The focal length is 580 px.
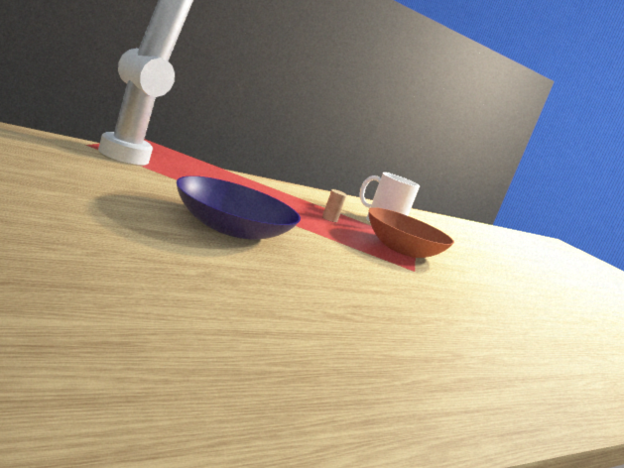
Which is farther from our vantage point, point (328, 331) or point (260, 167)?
point (260, 167)

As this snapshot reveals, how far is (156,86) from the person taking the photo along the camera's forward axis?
3.189 feet

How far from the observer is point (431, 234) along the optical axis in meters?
1.127

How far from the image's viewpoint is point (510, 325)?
85.9 centimetres

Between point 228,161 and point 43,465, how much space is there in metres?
1.247

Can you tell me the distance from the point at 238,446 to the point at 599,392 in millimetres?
527

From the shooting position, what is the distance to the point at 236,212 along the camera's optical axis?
91.0cm

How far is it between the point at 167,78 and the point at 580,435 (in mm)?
805

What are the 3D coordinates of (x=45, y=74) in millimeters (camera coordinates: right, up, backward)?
(-569, 340, -1238)

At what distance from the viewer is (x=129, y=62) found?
965mm

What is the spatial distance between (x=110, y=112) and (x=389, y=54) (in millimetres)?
795

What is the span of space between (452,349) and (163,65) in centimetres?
65.2

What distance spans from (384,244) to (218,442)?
2.305 feet

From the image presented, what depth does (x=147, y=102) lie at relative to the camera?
38.79 inches

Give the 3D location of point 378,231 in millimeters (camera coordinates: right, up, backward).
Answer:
(120, 5, -1034)

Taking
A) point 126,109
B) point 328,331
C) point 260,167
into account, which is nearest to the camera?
point 328,331

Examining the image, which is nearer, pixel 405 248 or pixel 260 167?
pixel 405 248

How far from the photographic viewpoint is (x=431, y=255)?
103.3 centimetres

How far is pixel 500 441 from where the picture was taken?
52.3cm

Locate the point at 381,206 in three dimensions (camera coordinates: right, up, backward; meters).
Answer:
(0.145, 0.057, -1.192)

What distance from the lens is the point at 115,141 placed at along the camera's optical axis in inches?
38.59

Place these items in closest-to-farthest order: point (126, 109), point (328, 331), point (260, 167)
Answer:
1. point (328, 331)
2. point (126, 109)
3. point (260, 167)
